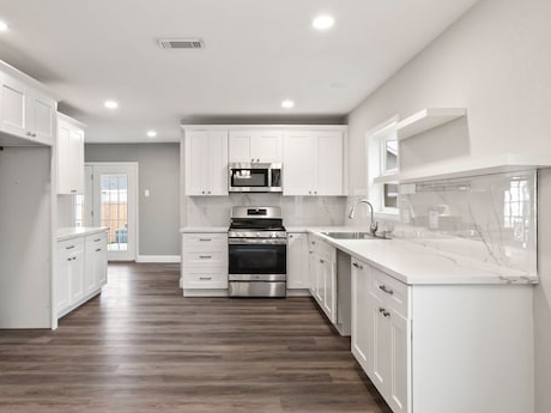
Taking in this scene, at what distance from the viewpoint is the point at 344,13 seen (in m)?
2.57

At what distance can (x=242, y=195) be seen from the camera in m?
5.67

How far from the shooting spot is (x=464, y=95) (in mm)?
2593

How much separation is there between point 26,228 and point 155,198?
4.31 meters

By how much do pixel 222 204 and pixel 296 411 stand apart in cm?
371

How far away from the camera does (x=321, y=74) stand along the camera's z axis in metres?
3.77

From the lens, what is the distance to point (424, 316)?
1.90 m

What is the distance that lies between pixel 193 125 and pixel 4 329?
10.8 ft

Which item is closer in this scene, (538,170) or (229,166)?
(538,170)

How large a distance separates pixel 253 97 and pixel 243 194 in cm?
159

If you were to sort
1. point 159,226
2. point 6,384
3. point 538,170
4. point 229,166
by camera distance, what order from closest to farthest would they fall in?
point 538,170 → point 6,384 → point 229,166 → point 159,226

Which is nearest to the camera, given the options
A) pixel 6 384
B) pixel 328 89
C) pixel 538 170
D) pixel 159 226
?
pixel 538 170

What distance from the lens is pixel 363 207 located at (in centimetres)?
485

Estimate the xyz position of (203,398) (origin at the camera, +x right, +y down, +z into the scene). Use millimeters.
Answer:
(-452, 1188, 2416)

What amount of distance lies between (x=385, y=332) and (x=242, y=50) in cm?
232

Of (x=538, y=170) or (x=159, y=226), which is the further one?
(x=159, y=226)

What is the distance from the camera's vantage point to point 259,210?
5.54 metres

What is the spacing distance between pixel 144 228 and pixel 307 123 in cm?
406

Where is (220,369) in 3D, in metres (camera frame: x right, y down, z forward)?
(-0.40, 1.18, 2.84)

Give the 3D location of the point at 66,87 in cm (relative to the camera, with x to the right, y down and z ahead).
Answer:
(-220, -124, 401)

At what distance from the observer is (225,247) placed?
16.7 ft

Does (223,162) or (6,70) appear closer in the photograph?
(6,70)

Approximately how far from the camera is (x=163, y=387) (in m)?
2.54
